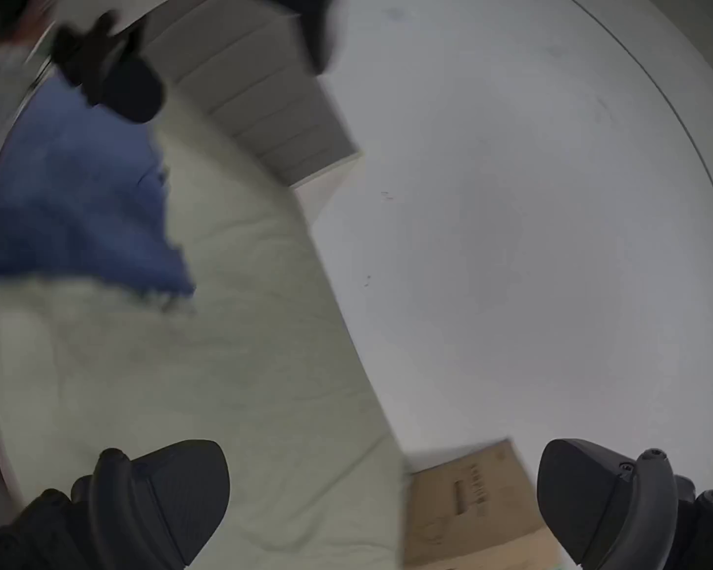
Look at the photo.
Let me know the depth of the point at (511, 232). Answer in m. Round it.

That's 1.07 m.

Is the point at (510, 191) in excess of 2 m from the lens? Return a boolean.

false

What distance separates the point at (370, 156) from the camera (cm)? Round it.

Somewhere near 127 cm.

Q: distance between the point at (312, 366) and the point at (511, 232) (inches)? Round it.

Approximately 38 in.

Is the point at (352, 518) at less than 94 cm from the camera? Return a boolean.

true

